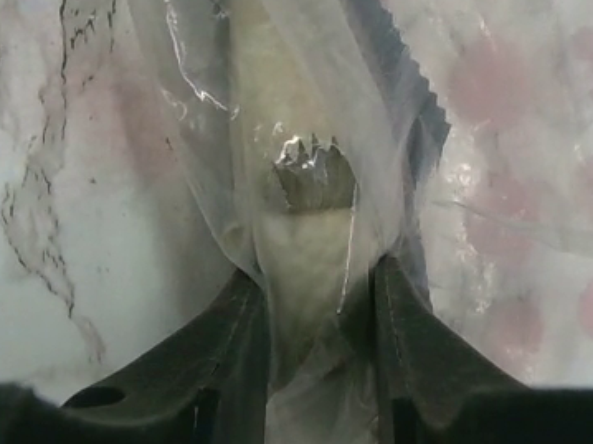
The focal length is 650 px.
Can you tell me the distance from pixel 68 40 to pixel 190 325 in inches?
3.19

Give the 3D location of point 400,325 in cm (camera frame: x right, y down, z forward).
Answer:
(1.6, 1.6, 10.1)

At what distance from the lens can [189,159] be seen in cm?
16.2

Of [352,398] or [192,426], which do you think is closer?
[192,426]

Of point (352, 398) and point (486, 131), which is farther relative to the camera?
point (486, 131)

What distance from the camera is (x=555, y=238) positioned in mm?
200

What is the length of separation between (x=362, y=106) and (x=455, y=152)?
5.6 cm

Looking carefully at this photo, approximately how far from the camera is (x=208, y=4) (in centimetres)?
14.1

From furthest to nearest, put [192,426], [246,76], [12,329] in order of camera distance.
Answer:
1. [12,329]
2. [246,76]
3. [192,426]

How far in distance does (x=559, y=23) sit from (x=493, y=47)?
0.024 metres

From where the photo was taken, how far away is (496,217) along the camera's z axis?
19.2cm

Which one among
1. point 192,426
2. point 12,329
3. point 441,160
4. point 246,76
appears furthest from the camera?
point 441,160

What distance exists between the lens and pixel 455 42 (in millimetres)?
175

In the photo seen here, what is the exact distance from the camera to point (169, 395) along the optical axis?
0.252 feet

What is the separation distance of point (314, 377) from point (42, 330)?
0.232ft

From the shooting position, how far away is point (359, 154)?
5.30 inches

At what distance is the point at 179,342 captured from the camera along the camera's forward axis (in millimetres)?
98

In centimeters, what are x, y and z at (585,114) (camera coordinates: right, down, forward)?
(9.0, -3.3, 19.3)

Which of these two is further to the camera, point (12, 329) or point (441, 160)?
point (441, 160)

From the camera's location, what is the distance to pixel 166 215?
0.164 metres

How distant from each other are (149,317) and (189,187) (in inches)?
1.37

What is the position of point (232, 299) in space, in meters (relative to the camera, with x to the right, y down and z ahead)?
(-0.011, 0.014, 0.118)

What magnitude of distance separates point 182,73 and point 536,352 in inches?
5.56
